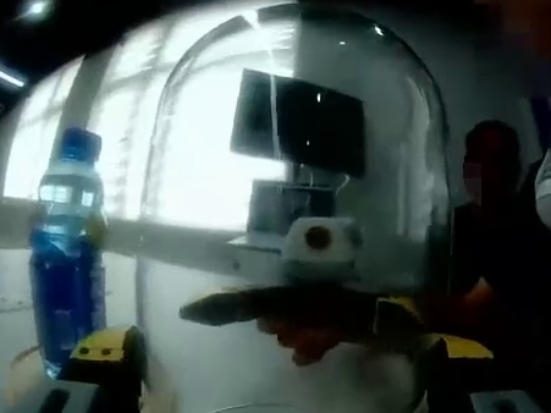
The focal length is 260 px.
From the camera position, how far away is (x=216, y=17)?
1758mm

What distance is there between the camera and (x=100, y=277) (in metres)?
0.174

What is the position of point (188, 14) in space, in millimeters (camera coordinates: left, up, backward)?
(832, 1843, -1860)

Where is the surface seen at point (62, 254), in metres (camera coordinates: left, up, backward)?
(0.150, -0.030, -0.134)

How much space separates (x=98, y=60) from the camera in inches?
81.30

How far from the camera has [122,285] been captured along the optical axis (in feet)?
2.021

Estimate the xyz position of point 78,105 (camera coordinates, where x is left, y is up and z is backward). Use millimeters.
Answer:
(2084, 1112, -2007)

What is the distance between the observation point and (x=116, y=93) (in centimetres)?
186.9

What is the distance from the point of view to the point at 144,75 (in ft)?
5.942

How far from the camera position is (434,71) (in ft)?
3.723

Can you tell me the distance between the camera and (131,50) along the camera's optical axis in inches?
76.42

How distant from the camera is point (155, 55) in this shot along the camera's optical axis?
5.989 ft

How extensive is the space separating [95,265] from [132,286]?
551 mm

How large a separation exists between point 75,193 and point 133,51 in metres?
2.647

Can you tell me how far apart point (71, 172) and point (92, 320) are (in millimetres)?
116

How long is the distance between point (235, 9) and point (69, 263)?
7.794 ft
